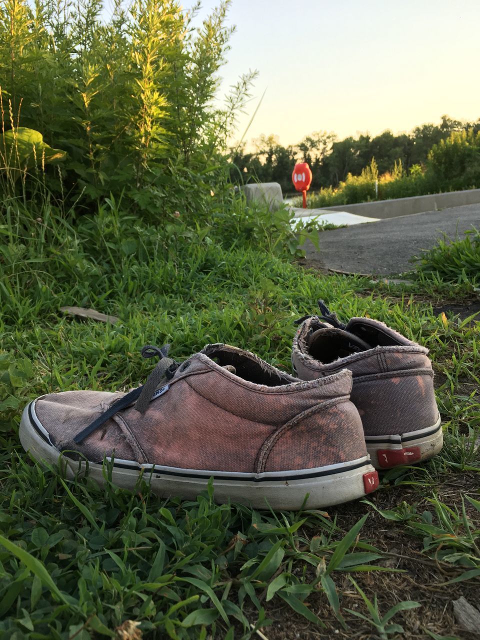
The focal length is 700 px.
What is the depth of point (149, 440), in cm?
55.7
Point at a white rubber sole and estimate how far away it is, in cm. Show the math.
Location: (224, 482)
Edge pixels: (25, 449), (373, 490)
Span in the image = sqrt((373 - 25)**2 + (490 - 449)**2) = 350 px
True span ~ 27.2 cm
Depth = focal length * true span / span in the image = 700 * 27.2 / 350 = 54.4 cm
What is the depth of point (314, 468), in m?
0.53
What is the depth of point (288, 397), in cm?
53.6
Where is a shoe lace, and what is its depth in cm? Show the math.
Location: (140, 392)
Edge pixels: (76, 443), (169, 347)
Span in the image = sqrt((169 - 76)**2 + (443 - 347)**2) = 134 px
True span ~ 11.2 cm
Depth = focal length * true span / span in the image = 700 * 11.2 / 134 = 58.5 cm
